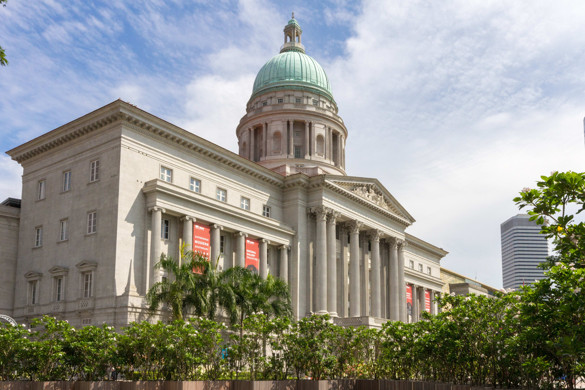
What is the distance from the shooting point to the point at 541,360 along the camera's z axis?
20.3 meters

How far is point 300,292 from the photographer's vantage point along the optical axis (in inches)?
2162

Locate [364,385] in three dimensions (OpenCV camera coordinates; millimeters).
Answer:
(3735, 9893, 30809)

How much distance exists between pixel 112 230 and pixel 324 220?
21659mm

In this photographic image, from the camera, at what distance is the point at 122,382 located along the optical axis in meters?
26.0

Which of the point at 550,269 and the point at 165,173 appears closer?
the point at 550,269

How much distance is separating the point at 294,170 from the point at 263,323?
38772 millimetres

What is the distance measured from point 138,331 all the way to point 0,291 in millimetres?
24316

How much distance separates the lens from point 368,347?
33.3 m

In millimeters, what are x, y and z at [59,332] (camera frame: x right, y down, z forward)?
(-11482, 6763, 29205)

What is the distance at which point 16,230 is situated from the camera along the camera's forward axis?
49.3m

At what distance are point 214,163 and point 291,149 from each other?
24044 millimetres

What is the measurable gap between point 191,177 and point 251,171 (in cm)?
709

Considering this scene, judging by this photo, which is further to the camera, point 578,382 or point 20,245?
point 20,245

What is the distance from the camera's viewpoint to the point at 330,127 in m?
77.7

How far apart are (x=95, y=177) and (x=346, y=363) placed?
2413 centimetres

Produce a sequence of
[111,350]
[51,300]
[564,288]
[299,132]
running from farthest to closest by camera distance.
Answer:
[299,132], [51,300], [111,350], [564,288]

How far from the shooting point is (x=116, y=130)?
4385cm

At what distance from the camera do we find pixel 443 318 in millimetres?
28517

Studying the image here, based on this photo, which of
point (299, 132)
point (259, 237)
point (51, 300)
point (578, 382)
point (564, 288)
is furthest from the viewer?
point (299, 132)

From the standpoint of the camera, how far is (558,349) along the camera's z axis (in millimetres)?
19998

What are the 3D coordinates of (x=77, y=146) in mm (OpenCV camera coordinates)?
(-17001, -3858, 46921)

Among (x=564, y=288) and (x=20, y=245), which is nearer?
(x=564, y=288)
